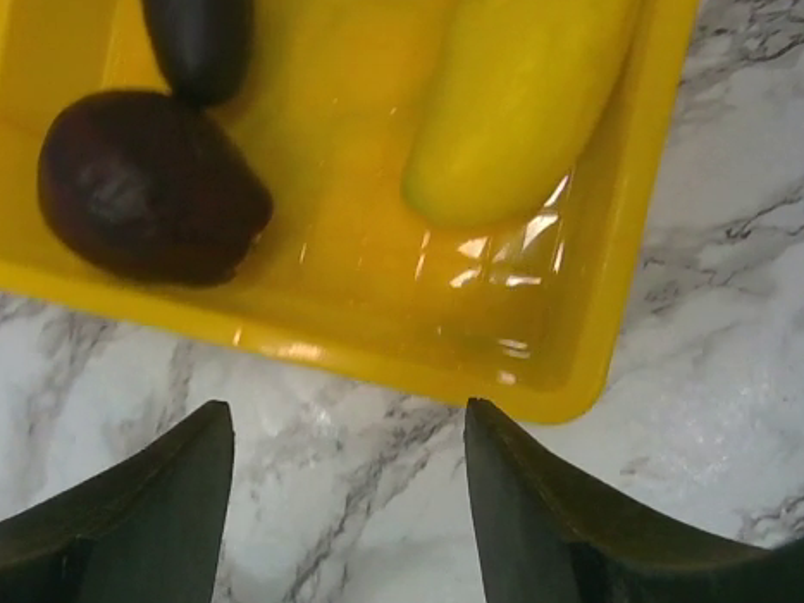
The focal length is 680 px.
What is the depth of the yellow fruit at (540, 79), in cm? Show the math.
Actual span ≈ 6.0 cm
Edges: (444, 47), (604, 101)
Apparent span = √((604 - 444)² + (101 - 47)²) = 169 px
Distance = focal length · actual span / apparent span = 680 · 6.0 / 169 = 24.1 cm
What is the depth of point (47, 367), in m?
0.319
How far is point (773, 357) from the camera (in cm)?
26.9
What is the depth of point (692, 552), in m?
0.067
